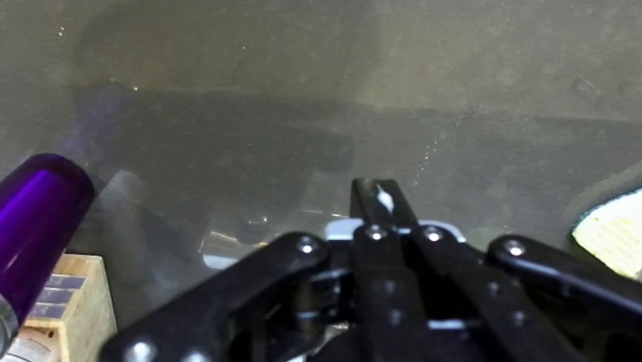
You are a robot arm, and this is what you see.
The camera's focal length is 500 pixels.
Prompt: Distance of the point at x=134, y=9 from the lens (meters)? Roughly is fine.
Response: 0.35

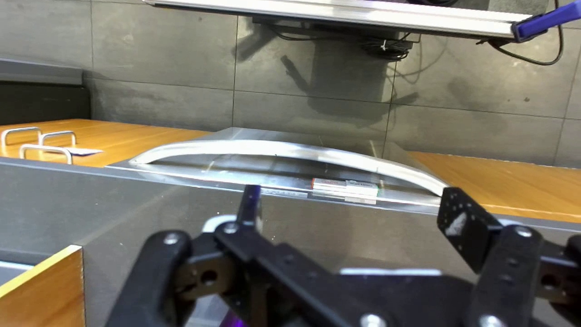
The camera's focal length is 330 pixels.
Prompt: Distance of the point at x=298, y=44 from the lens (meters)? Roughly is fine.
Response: 1.23

